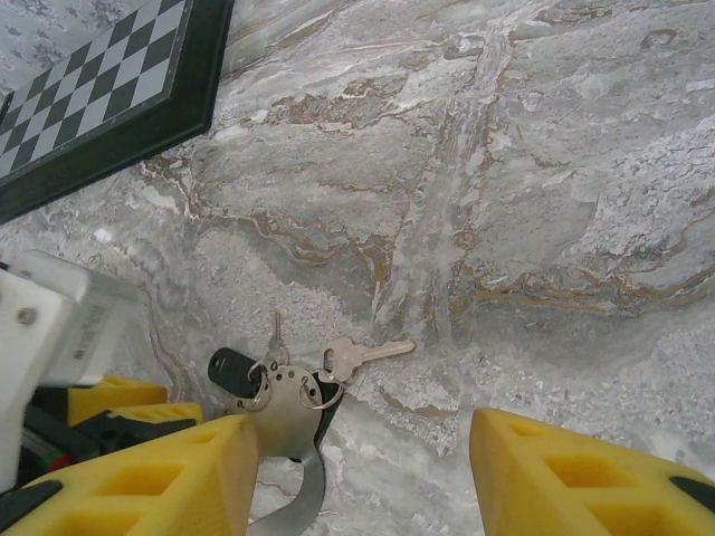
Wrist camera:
Q1. Give the end-effector-frame move to the chessboard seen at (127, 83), all three parts.
(A) 215 mm left, 56 mm down and 370 mm forward
(B) 215 mm right, 56 mm up and 370 mm forward
(C) 215 mm right, 56 mm down and 370 mm forward
(D) 215 mm left, 56 mm up and 370 mm forward
A1. D

